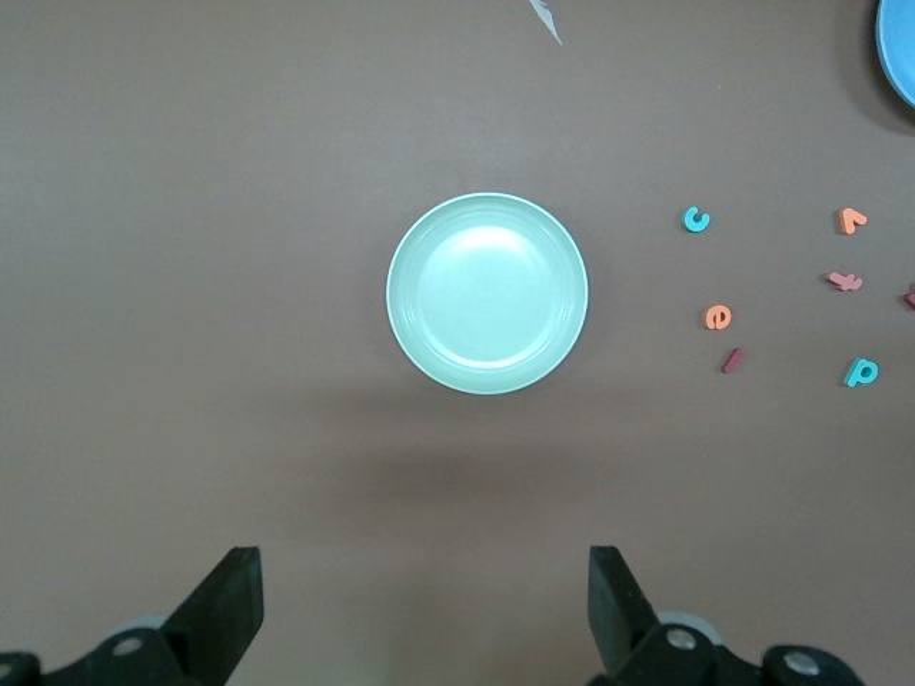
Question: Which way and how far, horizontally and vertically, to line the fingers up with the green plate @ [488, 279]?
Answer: Right: 3.6 centimeters, then up: 9.7 centimeters.

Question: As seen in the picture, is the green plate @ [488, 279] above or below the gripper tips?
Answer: Above.

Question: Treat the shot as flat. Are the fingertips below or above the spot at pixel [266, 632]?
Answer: Above.

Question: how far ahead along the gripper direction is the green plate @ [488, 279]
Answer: Approx. 40.2 centimeters.

